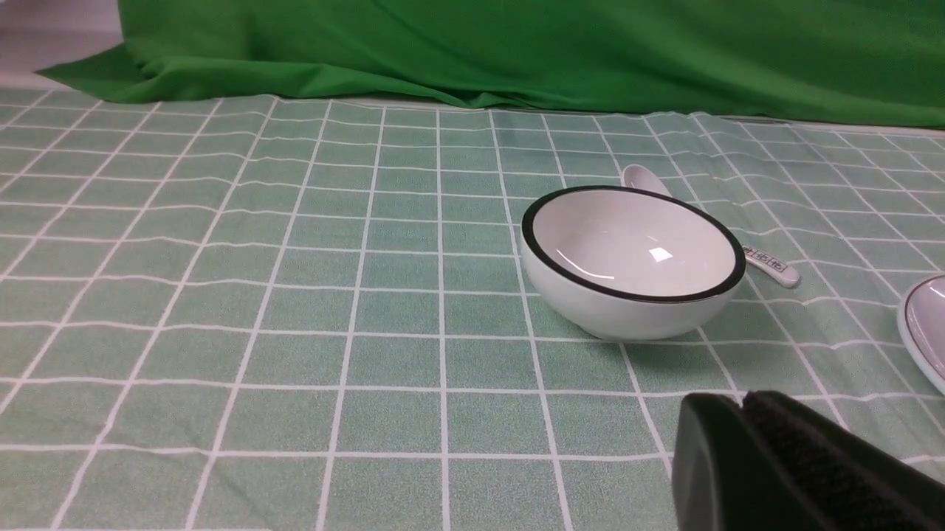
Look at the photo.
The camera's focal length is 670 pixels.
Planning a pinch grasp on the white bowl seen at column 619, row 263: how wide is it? The width of the white bowl seen at column 619, row 263 is 11.1 cm.
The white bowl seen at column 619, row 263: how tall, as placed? The white bowl seen at column 619, row 263 rises 5.3 cm from the table.
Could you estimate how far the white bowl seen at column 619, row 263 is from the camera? The distance between the lens and the white bowl seen at column 619, row 263 is 37.6 cm.
